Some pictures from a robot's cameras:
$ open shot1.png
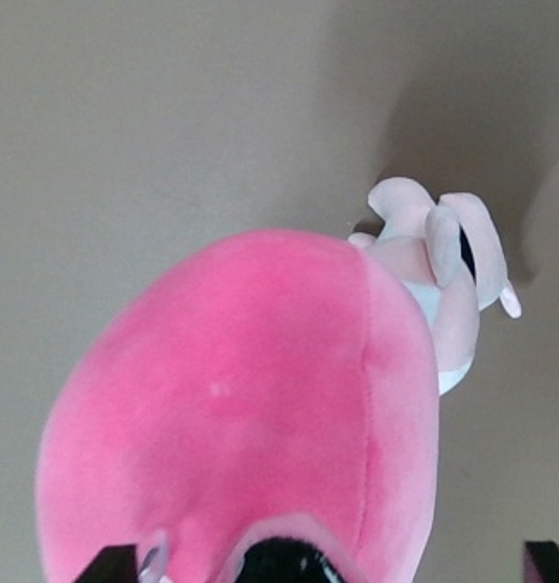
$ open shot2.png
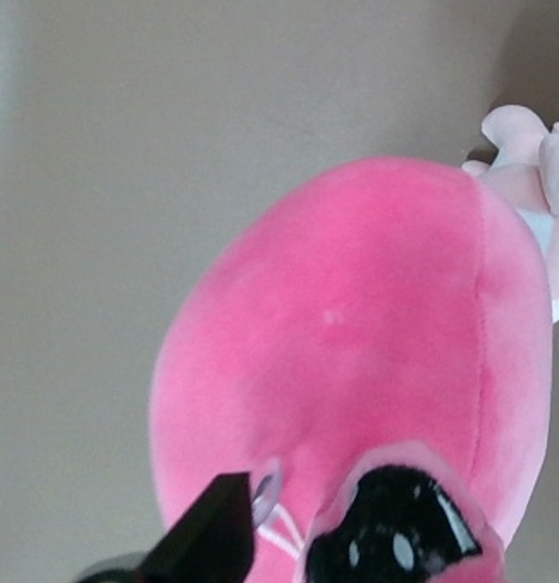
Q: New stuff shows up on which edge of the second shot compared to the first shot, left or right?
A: left
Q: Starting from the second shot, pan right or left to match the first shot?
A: right
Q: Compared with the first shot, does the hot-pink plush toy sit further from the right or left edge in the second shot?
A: left
